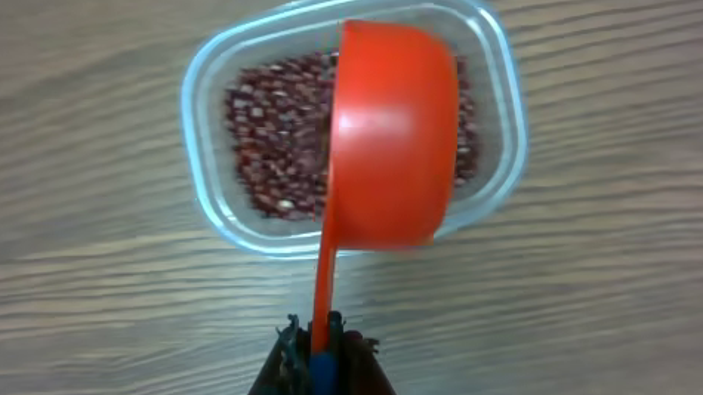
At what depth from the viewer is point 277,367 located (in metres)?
0.08

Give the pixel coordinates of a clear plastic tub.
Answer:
(204, 107)

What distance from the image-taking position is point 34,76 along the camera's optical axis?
0.30 m

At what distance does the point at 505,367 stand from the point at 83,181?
0.29m

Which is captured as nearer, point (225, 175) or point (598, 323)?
point (225, 175)

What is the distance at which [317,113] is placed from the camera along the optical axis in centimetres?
26.5

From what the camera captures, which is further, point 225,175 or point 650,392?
point 650,392

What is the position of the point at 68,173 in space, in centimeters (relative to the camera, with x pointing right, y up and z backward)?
(-18.1, 1.5, -29.9)

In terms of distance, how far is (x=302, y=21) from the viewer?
8.91 inches

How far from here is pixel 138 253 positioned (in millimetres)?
300

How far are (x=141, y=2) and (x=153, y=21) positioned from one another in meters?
0.01

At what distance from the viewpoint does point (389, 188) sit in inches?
4.19

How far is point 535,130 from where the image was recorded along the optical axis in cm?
29.3

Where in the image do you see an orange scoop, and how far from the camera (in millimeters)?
(392, 136), 104 millimeters

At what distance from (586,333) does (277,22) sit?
9.93 inches

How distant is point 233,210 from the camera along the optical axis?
9.19 inches

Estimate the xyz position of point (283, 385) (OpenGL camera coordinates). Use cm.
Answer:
(-1.0, -2.7, -7.0)

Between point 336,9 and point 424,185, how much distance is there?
147 mm
